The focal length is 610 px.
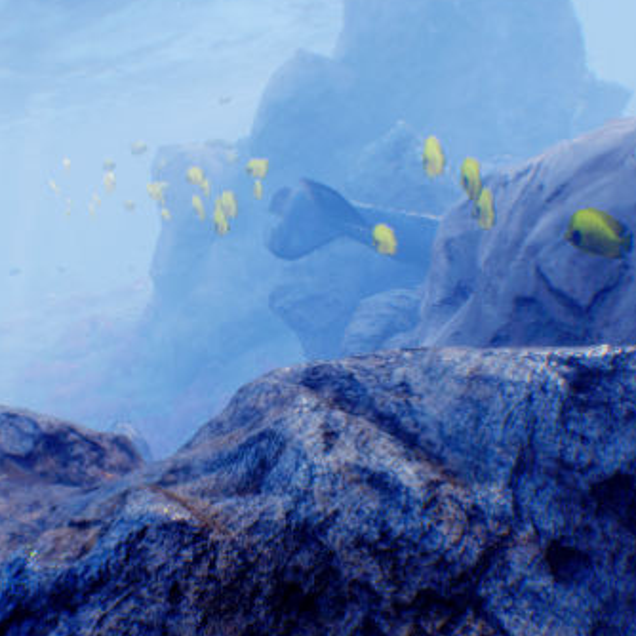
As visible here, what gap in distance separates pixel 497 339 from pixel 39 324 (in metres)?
30.3

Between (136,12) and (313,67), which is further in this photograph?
(136,12)

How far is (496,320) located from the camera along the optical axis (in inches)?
255

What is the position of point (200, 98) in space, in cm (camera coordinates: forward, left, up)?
(5595, 1116, 2048)

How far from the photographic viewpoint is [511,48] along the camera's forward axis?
23.5 m

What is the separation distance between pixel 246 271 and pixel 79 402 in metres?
7.64

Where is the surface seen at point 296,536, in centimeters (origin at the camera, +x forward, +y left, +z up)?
(231, 10, -83)

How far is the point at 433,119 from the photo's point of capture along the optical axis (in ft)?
76.0

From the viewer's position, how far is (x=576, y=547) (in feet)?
8.99

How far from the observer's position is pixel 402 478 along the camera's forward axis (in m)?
2.63

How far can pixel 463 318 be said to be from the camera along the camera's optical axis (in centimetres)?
708

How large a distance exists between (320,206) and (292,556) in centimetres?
1223

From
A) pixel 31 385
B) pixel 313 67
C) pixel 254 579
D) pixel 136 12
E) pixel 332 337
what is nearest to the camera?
pixel 254 579

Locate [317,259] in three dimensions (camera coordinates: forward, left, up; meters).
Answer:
(17.23, 0.13, 1.62)

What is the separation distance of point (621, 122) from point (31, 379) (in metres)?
23.7

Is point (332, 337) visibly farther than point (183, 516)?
Yes

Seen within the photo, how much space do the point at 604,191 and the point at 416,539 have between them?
4.46 meters

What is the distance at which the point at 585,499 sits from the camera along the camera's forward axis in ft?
9.39

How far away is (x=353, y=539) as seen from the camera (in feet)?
7.80

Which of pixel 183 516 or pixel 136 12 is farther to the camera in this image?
pixel 136 12

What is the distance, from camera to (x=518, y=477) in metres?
2.89

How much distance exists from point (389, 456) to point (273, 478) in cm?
57

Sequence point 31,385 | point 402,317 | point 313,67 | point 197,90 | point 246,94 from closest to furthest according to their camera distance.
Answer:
point 402,317
point 313,67
point 31,385
point 197,90
point 246,94
